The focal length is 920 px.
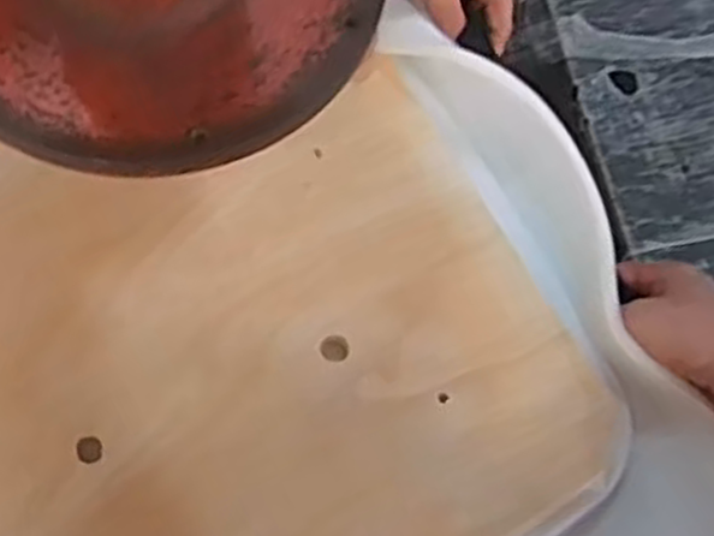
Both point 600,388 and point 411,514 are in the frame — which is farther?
point 600,388

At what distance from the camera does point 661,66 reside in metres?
1.228

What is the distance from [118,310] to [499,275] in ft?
0.828

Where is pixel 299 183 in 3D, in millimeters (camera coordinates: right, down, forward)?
(-41, -57, 643)

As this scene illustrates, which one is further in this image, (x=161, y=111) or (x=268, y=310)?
(x=268, y=310)

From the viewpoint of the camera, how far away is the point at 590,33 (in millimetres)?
1238

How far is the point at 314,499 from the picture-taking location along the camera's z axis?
54.6 centimetres

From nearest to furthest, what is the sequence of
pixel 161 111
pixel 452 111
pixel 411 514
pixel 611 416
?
pixel 161 111 < pixel 411 514 < pixel 611 416 < pixel 452 111

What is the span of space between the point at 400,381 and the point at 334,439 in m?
0.059

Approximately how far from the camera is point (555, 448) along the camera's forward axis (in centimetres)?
60.0

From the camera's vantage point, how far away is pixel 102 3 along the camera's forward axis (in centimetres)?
26.9

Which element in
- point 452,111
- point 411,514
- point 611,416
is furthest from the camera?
point 452,111

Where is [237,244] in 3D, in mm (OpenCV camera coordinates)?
(-81, -15, 617)

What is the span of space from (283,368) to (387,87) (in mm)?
223

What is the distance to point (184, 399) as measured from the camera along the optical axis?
565 millimetres

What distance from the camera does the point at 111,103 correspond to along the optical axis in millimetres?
258

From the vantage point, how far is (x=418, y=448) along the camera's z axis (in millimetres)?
577

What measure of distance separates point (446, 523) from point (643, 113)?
2.516ft

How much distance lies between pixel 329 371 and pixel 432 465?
0.282 ft

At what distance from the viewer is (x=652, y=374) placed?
61.6 centimetres

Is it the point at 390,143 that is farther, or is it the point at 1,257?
the point at 390,143

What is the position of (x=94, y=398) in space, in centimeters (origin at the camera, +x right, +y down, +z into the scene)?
(-16.8, 8.3, 56.4)

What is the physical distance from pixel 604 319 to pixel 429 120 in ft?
0.605
